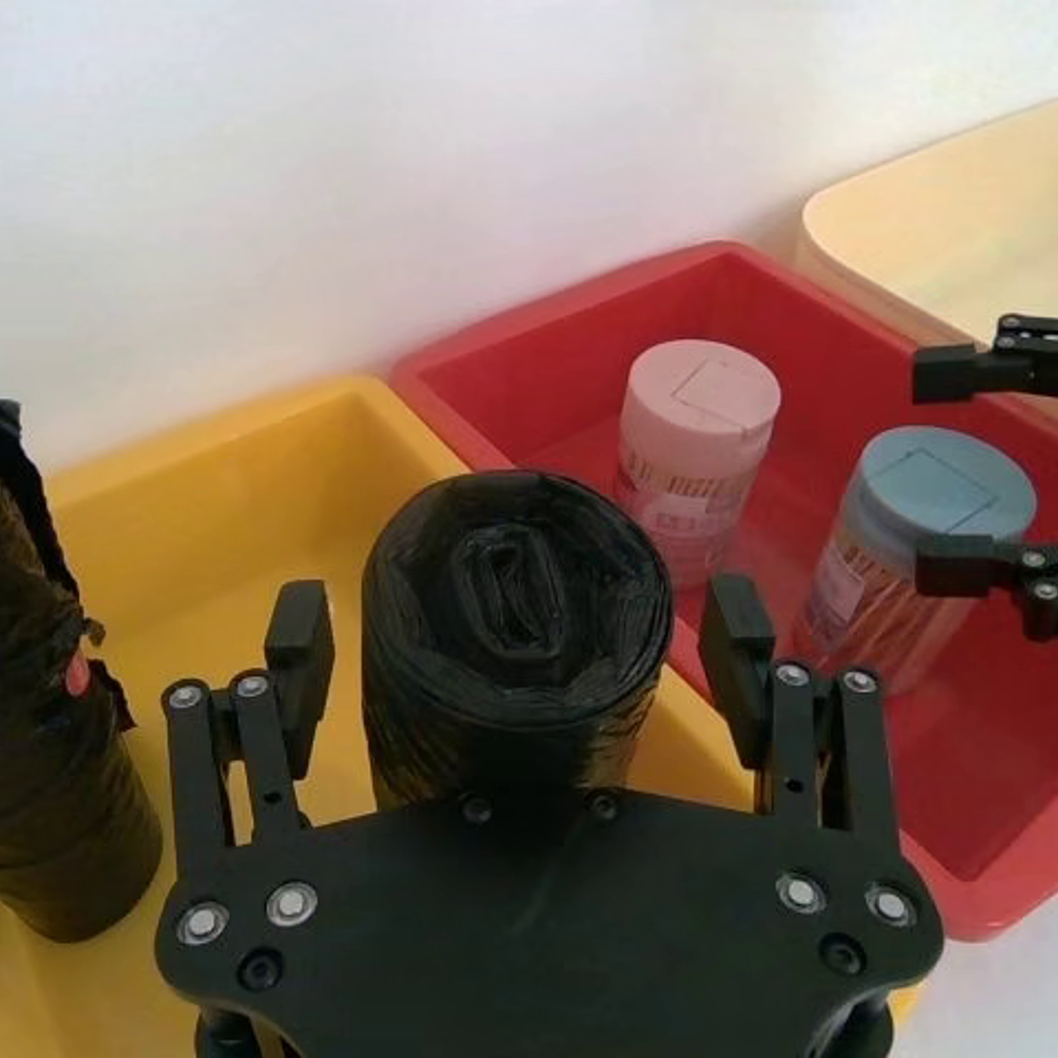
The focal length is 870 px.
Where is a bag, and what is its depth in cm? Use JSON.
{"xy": [505, 596], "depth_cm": 14.1}
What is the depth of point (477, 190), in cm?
29.8
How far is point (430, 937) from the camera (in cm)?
10.6
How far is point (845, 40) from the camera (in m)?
0.379
